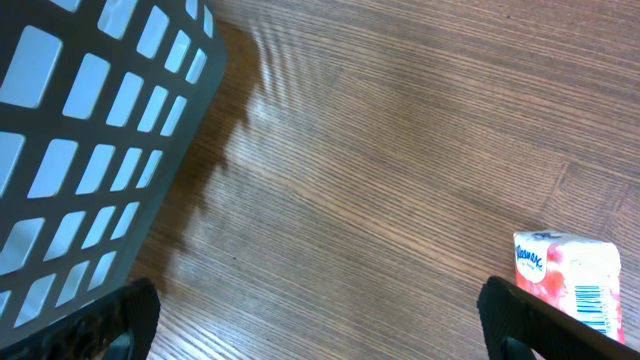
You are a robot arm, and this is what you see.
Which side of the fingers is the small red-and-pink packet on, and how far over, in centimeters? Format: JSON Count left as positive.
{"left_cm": -12.6}
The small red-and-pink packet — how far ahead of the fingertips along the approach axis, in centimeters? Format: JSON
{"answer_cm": 5.7}
